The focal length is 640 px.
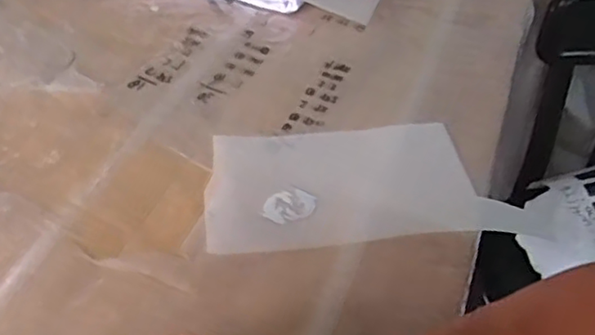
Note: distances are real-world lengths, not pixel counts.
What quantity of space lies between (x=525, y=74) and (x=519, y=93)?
0.03m

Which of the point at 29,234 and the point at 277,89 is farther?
the point at 277,89

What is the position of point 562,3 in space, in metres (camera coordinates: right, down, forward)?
(0.349, -0.216, 0.837)

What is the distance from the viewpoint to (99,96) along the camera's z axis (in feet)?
1.87

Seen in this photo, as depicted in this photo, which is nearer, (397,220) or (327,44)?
(397,220)

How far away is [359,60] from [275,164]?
172mm

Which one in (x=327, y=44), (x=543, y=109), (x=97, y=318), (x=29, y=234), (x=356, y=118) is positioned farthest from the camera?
(x=543, y=109)

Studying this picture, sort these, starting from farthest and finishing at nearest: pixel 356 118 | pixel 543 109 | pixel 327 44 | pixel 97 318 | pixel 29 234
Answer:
pixel 543 109 > pixel 327 44 > pixel 356 118 > pixel 29 234 > pixel 97 318

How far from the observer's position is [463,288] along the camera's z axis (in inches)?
17.63

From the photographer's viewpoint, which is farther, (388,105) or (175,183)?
(388,105)

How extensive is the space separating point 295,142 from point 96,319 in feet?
0.72

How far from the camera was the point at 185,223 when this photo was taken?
0.47 metres

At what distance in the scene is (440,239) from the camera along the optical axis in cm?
46.5

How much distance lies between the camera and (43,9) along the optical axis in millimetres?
668

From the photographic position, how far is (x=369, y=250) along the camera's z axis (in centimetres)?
46.0

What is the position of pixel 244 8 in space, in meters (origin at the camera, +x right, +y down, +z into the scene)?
(-0.057, -0.171, 0.686)

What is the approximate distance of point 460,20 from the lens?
2.261ft

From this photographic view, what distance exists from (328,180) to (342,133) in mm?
59

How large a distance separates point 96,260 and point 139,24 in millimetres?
310

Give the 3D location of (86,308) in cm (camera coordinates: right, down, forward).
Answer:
(-13.6, 9.0, 40.8)

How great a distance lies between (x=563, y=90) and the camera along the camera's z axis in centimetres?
94.2

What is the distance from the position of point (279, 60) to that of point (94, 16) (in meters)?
0.20

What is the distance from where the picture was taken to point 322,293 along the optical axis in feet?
1.42
